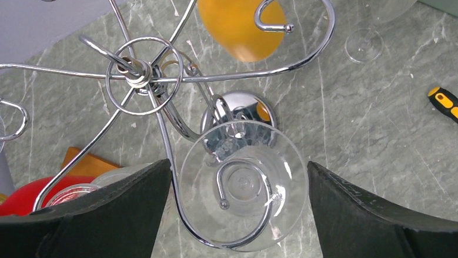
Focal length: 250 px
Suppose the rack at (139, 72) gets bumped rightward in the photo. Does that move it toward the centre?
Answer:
yes
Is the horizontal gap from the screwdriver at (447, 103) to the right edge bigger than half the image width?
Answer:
no
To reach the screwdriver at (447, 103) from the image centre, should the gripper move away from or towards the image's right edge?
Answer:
towards
